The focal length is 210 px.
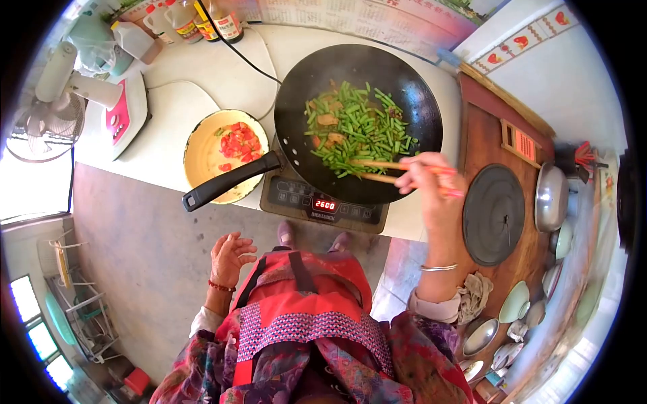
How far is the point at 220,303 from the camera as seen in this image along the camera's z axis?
0.33 metres

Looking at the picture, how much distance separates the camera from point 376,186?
1.424 feet

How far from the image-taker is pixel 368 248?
1.21 metres

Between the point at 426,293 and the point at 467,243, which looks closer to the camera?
the point at 426,293

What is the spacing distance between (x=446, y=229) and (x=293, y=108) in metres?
0.33

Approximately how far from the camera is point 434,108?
0.34m

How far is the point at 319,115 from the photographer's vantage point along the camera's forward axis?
0.39m

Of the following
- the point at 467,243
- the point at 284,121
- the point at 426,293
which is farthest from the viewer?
the point at 467,243

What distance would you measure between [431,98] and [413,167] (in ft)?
0.79

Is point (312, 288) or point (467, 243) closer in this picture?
point (312, 288)

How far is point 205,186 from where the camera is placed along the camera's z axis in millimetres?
292

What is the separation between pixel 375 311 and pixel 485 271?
783mm

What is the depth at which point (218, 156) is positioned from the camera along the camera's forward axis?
1.549 feet

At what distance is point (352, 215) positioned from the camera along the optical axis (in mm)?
439

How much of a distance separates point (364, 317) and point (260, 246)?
3.184ft

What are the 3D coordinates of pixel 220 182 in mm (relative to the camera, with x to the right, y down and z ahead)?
(-154, -30, 300)

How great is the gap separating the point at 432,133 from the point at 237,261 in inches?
19.64

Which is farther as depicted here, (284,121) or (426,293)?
(284,121)

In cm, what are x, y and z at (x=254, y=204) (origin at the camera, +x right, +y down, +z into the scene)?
(-15.0, 0.7, 47.1)

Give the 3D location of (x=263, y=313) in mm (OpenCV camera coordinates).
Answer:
(-77, 158, 255)

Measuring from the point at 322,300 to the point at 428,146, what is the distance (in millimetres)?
351

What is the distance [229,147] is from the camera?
46.1 centimetres

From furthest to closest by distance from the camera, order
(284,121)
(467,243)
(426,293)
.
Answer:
(467,243), (284,121), (426,293)
